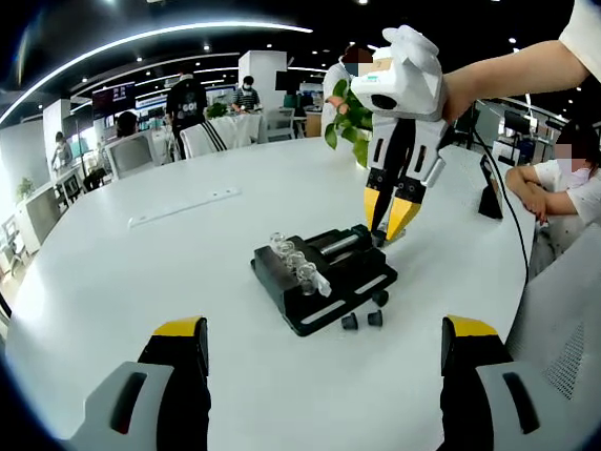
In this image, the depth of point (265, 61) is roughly 431.0 cm.
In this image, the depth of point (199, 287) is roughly 27.2 cm.
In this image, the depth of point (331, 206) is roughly 46.3 cm.
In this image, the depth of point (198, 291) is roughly 26.5 cm.
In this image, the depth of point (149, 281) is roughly 27.6 cm.
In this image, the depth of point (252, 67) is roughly 425.6 cm.
